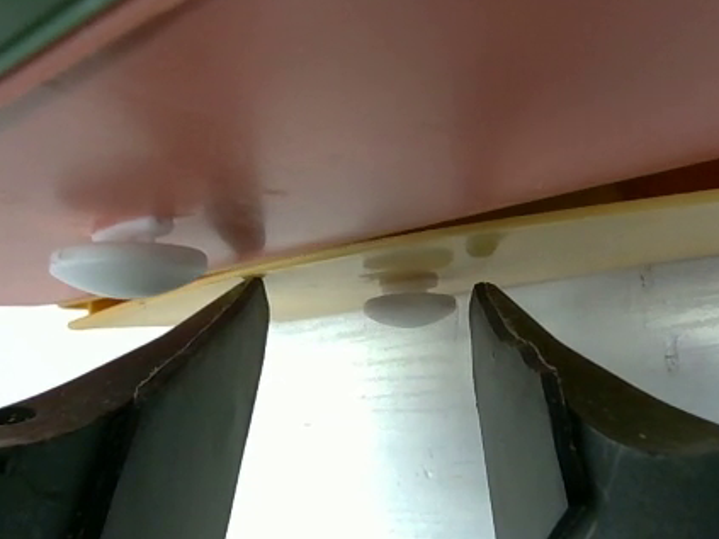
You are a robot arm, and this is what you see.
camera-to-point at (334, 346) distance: 0.220 m
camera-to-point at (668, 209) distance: 0.109 m
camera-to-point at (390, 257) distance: 0.136 m
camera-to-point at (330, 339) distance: 0.221 m
